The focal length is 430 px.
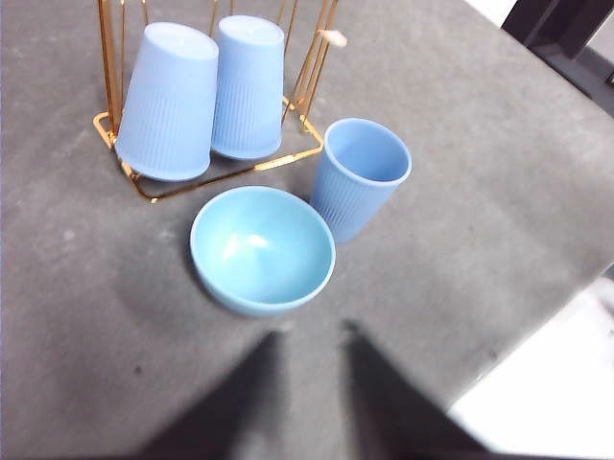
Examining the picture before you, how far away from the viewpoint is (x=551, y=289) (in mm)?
505

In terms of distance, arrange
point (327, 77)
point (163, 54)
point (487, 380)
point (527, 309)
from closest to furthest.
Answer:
point (163, 54) < point (487, 380) < point (527, 309) < point (327, 77)

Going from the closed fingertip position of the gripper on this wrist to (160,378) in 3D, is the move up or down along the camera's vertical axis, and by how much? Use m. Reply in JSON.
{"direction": "down", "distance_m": 0.081}

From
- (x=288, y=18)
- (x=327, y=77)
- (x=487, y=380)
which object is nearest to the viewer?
(x=487, y=380)

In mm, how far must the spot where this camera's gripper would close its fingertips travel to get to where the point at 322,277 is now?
232

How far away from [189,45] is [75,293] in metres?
0.215

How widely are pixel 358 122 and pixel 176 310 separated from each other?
233 mm

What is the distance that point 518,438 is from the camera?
0.381 meters

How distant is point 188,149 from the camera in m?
0.375

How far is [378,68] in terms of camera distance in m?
0.696

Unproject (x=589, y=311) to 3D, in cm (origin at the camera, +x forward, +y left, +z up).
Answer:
(50.1, -31.5, -9.3)

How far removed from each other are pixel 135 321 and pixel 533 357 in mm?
377

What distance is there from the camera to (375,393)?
8.4cm

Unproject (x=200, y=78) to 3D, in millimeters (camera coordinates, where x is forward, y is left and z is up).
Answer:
(340, 88, 119)

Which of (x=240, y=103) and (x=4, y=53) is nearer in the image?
(x=240, y=103)

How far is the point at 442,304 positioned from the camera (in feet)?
1.464

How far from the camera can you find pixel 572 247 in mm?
563

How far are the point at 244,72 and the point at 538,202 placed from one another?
0.444 meters

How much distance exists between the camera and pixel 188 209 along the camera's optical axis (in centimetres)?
42.8

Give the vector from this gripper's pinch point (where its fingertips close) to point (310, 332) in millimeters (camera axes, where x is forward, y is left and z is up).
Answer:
(262, 4, -60)

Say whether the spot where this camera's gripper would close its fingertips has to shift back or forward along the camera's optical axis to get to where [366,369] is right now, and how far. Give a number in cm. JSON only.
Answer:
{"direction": "back", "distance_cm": 3.1}

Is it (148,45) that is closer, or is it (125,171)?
(148,45)

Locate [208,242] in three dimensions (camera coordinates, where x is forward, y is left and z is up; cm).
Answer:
(37.1, 9.0, -1.1)

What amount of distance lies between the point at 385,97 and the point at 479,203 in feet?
0.707

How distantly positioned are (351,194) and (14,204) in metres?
0.292

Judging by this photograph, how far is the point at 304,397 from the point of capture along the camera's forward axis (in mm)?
347

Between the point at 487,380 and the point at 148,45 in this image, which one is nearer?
the point at 148,45
